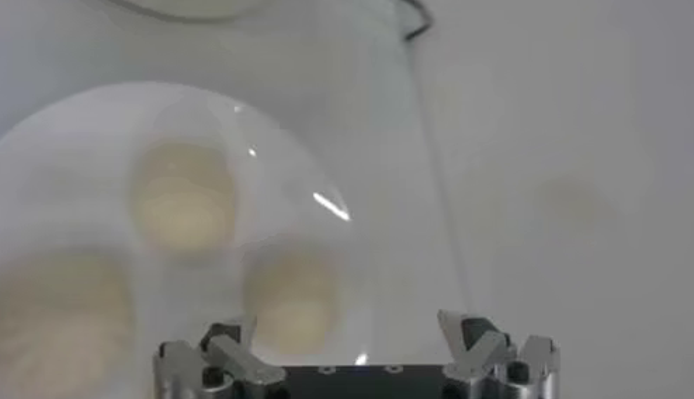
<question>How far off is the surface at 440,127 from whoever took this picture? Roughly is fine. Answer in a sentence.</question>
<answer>Measured from the camera, the surface at 440,127 is 0.59 m away.</answer>
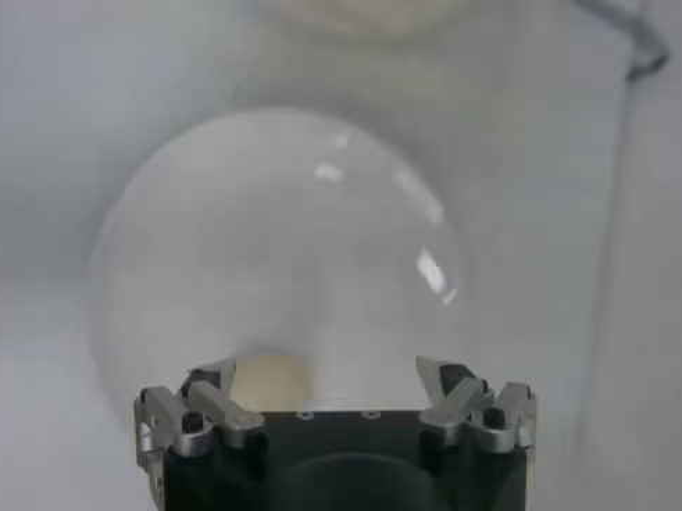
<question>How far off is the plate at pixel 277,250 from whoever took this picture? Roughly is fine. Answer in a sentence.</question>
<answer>Measured from the camera, the plate at pixel 277,250 is 0.38 m away.</answer>
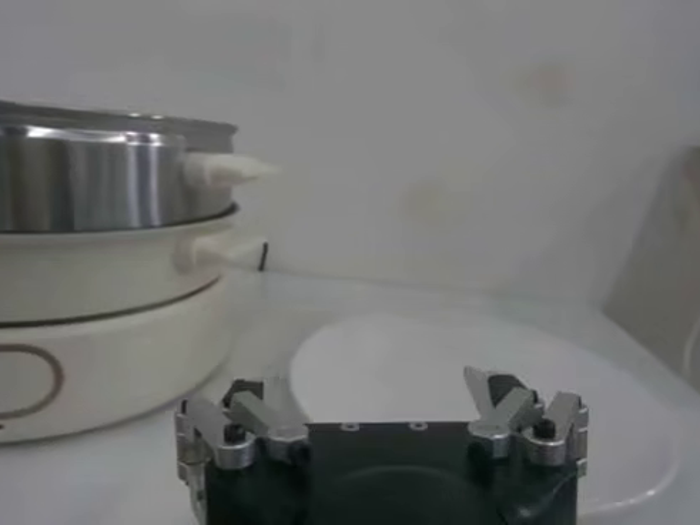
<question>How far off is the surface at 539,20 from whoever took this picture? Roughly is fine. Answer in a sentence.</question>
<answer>Measured from the camera, the surface at 539,20 is 0.65 m away.</answer>
